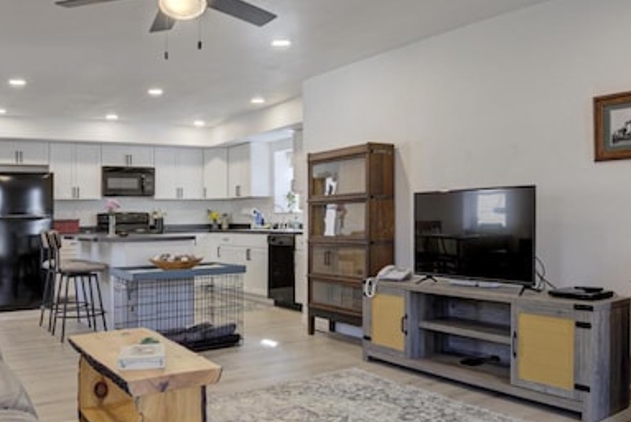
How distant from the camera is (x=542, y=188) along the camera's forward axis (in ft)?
13.3

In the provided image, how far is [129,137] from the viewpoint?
8431 mm

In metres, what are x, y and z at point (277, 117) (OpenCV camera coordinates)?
(-0.46, -1.11, 7.22)

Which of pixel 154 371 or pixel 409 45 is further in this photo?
pixel 409 45

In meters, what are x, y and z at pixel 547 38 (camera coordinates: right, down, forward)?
(1.53, -1.14, 4.05)

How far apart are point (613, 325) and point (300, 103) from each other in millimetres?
4341

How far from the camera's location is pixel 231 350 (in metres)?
4.92

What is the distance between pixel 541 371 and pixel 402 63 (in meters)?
2.72

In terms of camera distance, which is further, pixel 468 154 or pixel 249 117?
pixel 249 117

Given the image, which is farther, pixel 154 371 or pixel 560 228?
pixel 560 228

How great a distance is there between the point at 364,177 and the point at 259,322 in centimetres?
217

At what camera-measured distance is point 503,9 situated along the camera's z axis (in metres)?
4.18

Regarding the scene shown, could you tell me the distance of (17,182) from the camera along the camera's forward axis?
7.33 meters

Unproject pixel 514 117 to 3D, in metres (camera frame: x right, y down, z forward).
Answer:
(1.39, -0.65, 4.24)

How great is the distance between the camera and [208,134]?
9002mm

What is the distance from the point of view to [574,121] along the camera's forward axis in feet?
12.8

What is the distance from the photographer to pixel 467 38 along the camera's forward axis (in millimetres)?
4544

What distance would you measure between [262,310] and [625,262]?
4356 mm

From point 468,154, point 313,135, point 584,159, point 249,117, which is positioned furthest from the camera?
point 249,117

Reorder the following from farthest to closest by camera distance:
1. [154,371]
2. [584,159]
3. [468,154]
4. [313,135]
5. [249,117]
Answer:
1. [249,117]
2. [313,135]
3. [468,154]
4. [584,159]
5. [154,371]

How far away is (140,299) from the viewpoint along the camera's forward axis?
5.10 meters

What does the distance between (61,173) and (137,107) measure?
1.65m

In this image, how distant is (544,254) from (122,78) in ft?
13.7
